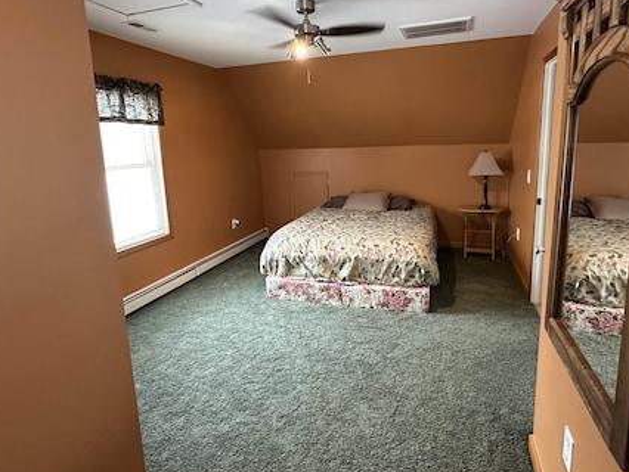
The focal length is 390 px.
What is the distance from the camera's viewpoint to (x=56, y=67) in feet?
3.47

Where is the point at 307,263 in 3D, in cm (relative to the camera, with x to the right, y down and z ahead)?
(-6, 23, 356)

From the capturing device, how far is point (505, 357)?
263 cm

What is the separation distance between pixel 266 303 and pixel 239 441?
1635 mm

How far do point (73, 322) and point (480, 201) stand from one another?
15.3 feet

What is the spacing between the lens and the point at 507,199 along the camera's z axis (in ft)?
15.3

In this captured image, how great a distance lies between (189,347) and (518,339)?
7.76 ft

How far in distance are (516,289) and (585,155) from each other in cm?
273

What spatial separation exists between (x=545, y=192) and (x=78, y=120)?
3.19 meters

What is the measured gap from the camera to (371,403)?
7.42ft

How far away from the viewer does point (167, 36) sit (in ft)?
10.2

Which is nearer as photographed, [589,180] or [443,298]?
[589,180]

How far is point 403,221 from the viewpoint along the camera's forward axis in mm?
4146

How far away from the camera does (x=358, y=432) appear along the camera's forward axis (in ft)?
6.75

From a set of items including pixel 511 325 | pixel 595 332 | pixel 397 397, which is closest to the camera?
pixel 595 332

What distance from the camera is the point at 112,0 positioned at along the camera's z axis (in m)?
2.32

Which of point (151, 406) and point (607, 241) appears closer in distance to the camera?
point (607, 241)

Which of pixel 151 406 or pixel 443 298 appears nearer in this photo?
pixel 151 406

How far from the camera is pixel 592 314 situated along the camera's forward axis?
121cm

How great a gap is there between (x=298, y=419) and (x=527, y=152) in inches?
120

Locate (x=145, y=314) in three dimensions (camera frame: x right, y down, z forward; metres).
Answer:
(-1.46, 0.67, 3.48)

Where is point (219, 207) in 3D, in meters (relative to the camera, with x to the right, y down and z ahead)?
(-1.14, -0.37, 4.70)

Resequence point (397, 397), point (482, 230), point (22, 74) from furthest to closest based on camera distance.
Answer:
1. point (482, 230)
2. point (397, 397)
3. point (22, 74)
